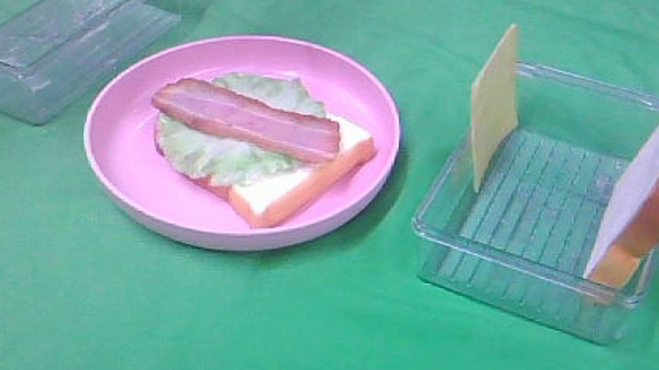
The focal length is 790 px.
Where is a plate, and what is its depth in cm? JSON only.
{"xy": [160, 197], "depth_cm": 50.5}
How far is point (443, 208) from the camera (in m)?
0.50
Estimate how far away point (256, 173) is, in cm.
49.4
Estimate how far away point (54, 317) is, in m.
0.45
